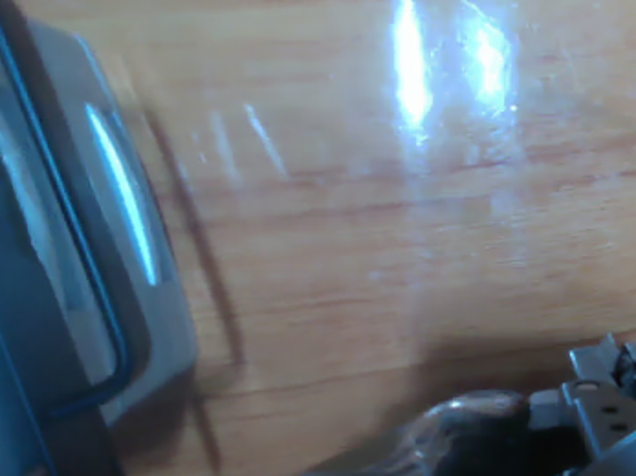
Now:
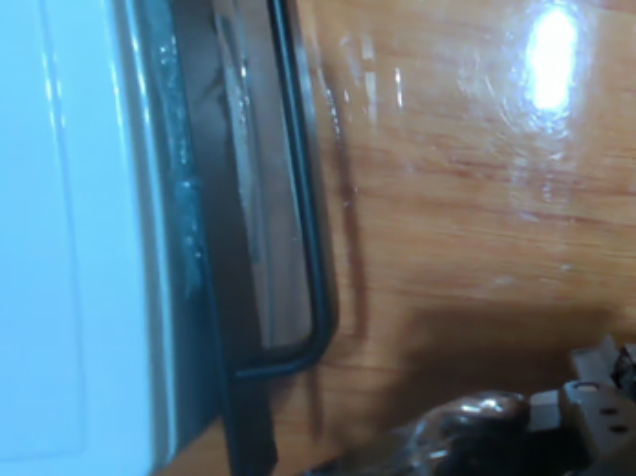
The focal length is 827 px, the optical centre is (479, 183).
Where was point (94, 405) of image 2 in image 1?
out of view
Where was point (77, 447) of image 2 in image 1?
out of view
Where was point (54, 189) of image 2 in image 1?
out of view
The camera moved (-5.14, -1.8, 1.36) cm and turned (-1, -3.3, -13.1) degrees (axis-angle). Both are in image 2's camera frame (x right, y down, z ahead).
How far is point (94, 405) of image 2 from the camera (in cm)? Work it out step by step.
Match in image 1: out of view, so can't triangulate
Estimated depth: about 19.6 cm
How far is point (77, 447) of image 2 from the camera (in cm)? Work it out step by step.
Match in image 1: out of view, so can't triangulate
Estimated depth: about 19.5 cm
